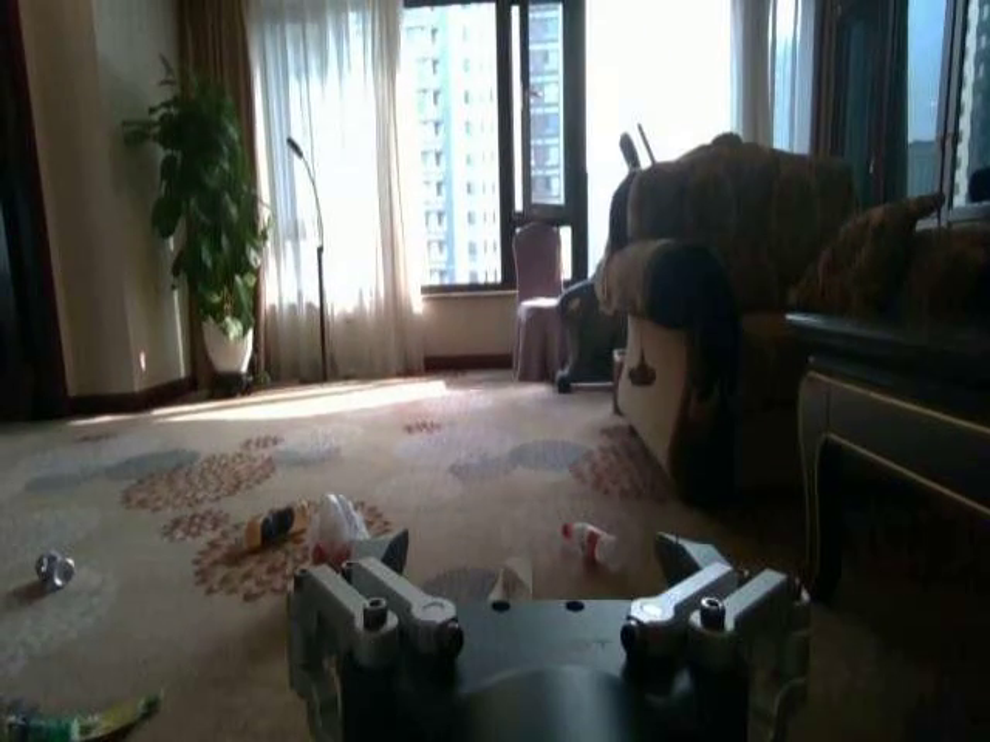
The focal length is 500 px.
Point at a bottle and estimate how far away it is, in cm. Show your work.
Location: (599, 547)
Endpoints: (562, 530), (620, 559)
Span in pixels = √((620 − 562)² + (559 − 530)²) = 65 px
Physical span ≈ 18.3 cm
Depth = focal length × physical span ÷ span in pixels = 500 × 18.3 ÷ 65 = 140.8 cm
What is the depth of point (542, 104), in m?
4.053
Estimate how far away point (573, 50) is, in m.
4.019
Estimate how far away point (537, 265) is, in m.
4.013
